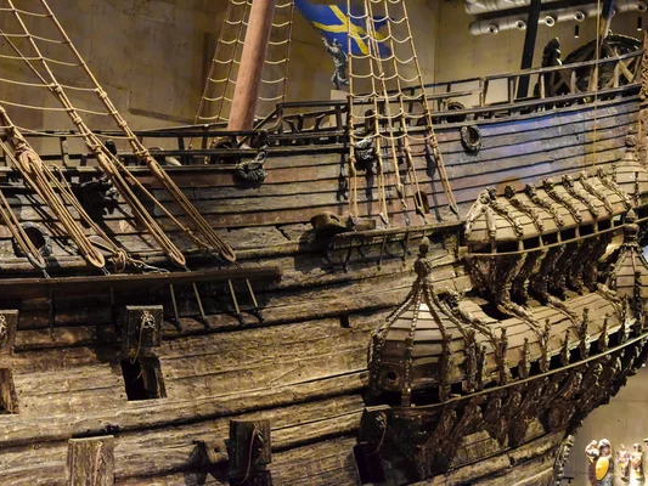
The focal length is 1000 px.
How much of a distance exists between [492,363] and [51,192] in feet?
9.12

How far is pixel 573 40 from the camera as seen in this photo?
1202cm

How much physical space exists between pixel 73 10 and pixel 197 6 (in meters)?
1.54

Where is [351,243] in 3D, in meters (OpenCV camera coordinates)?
(0.16, 0.00, 5.76)

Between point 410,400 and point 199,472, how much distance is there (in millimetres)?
1347

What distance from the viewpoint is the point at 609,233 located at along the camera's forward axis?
761 centimetres

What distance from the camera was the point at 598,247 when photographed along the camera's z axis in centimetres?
761

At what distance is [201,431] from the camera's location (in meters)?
4.78

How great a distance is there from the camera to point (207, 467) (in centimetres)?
470

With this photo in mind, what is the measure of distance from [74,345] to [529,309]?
341 cm

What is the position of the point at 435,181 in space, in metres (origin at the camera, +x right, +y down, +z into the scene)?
(0.74, -0.41, 6.63)

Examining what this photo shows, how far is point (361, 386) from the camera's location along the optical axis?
18.0 feet

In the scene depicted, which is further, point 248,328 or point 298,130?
point 298,130

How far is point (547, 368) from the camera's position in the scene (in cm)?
641

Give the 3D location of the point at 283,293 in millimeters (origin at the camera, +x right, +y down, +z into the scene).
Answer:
(-221, 277, 5487)

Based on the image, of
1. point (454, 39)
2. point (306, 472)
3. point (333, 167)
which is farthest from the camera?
point (454, 39)

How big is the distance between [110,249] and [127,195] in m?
0.33

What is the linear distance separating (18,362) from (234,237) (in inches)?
55.9

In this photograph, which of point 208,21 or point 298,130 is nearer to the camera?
point 298,130

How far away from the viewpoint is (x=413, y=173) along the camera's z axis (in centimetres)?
646

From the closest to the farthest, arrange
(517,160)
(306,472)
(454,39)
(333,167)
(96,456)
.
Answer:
1. (96,456)
2. (306,472)
3. (333,167)
4. (517,160)
5. (454,39)

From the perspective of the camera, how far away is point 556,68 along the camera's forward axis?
24.7 feet

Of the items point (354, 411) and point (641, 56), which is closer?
point (354, 411)
